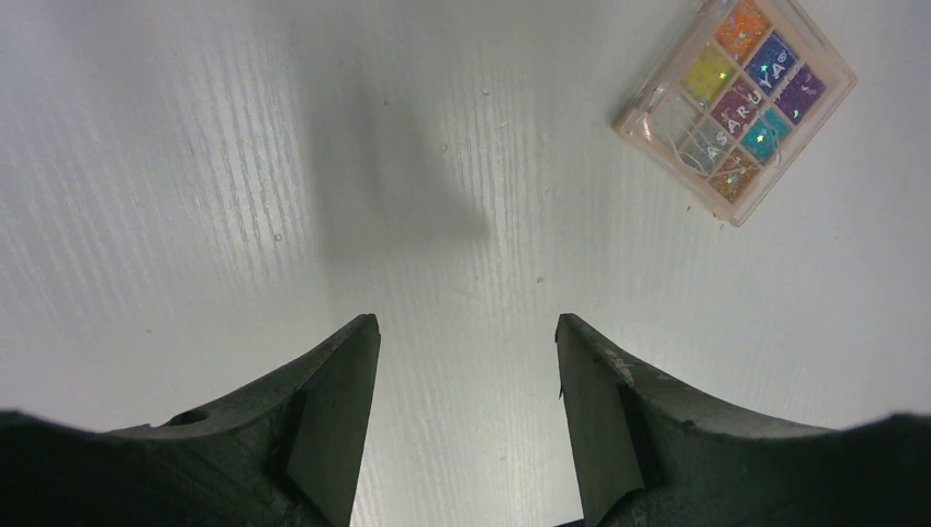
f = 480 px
Am I to the right of the colourful glitter palette, meaning I should slide left?
=> no
Is the gripper going to be short of the colourful glitter palette even after moving 20 centimetres in the direction it points?
=> no
